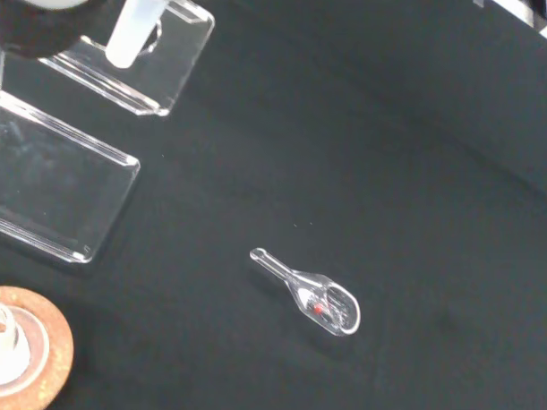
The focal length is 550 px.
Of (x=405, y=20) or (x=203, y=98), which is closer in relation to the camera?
(x=203, y=98)

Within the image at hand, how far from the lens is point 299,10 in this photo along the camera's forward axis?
620mm

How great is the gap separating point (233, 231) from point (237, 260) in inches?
1.03

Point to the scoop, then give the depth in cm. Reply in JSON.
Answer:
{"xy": [316, 299], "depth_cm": 45.8}

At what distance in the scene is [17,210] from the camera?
386mm

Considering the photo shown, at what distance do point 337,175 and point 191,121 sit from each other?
15.3 cm

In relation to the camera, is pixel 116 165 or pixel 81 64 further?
pixel 116 165

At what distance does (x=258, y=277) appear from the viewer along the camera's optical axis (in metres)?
0.45

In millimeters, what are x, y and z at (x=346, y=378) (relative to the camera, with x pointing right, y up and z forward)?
(60, -143, 450)

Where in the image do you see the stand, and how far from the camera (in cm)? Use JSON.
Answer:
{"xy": [77, 185], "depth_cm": 41.4}

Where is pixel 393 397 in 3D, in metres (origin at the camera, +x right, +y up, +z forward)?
(0.101, -0.163, 0.463)

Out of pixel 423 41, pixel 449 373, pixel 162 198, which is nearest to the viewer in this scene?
pixel 162 198

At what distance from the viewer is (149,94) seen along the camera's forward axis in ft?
0.85

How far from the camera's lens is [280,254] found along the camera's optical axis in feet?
1.54

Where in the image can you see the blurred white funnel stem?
(134, 36)

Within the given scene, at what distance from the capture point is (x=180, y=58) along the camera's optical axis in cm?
27.6

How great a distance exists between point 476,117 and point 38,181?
525mm

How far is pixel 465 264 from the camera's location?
572 mm

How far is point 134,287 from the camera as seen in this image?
401 mm

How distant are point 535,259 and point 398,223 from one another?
7.71 inches
